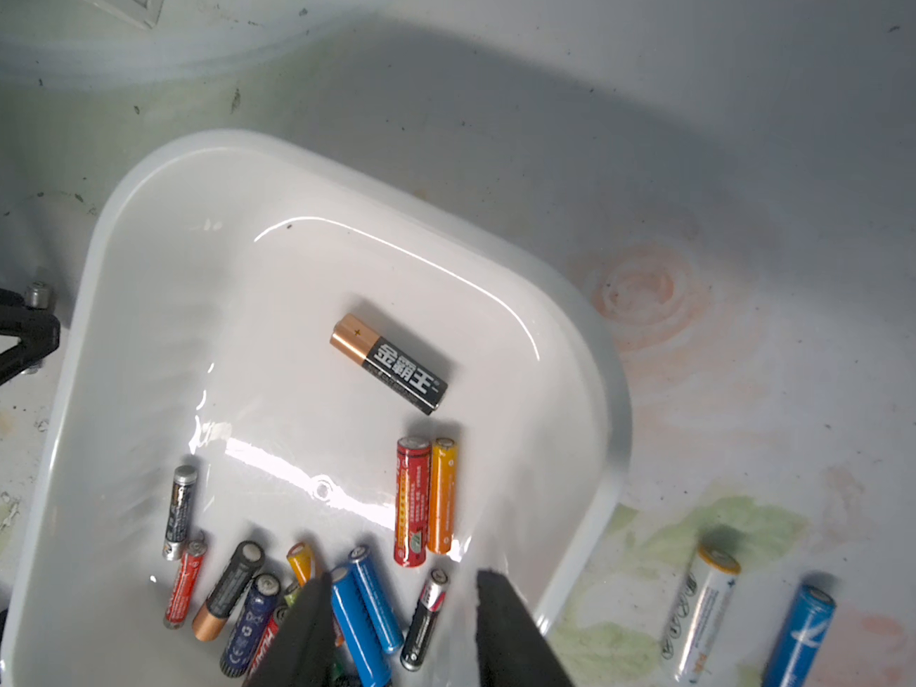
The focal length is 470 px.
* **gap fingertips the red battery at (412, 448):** 3.8 in
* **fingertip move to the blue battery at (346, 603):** 0.8 in left, 4.2 in down, 2.8 in forward
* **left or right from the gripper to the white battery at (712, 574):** right
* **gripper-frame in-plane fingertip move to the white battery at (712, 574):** 4.6 in right, 2.6 in down
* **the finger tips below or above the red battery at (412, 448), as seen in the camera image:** below
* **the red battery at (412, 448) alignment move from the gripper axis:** 0.3 in right, 1.6 in down
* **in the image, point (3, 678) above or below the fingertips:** below
